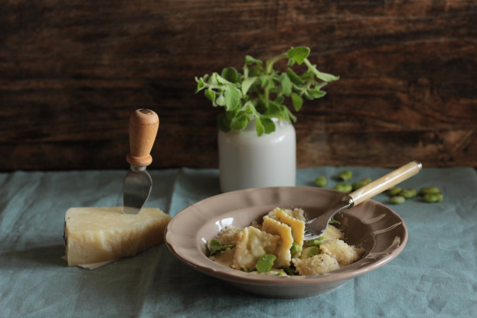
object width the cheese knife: 1.1 inches
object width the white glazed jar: 3.8 inches
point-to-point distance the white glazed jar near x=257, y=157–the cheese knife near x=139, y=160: 6.9 inches
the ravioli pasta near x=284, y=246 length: 5.7 inches
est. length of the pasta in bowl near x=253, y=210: 9.7 inches
